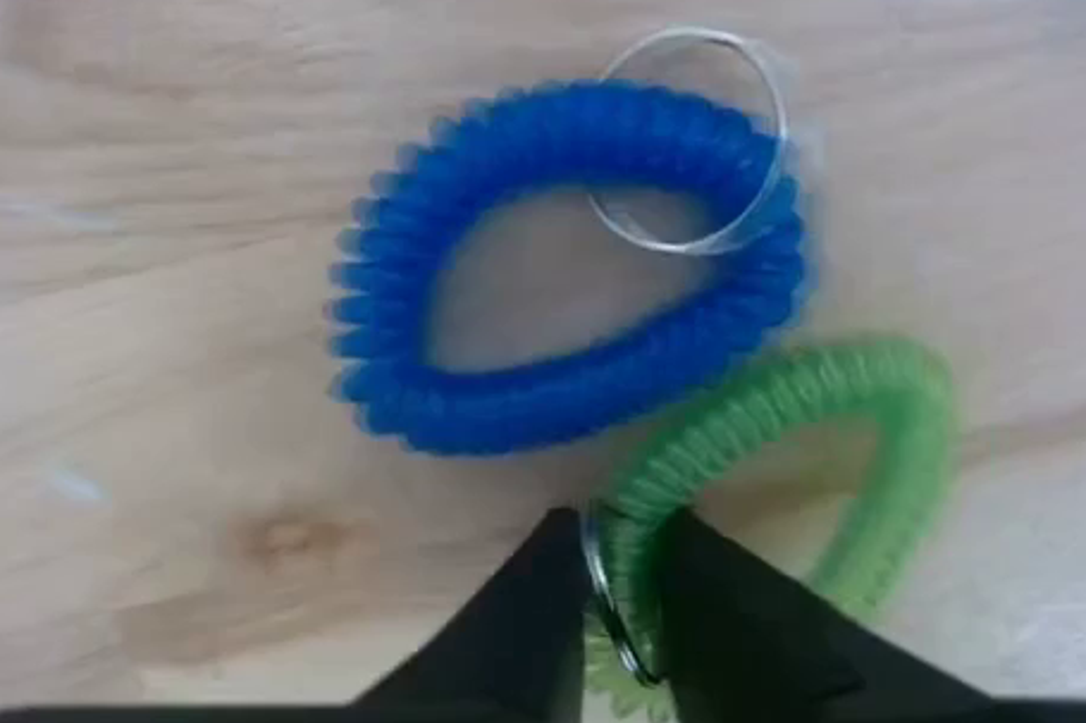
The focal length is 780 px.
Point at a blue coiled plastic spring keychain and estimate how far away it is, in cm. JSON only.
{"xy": [583, 132], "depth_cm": 8.1}
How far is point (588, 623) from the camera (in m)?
0.099
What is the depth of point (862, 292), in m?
0.091
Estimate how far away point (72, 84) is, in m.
0.086
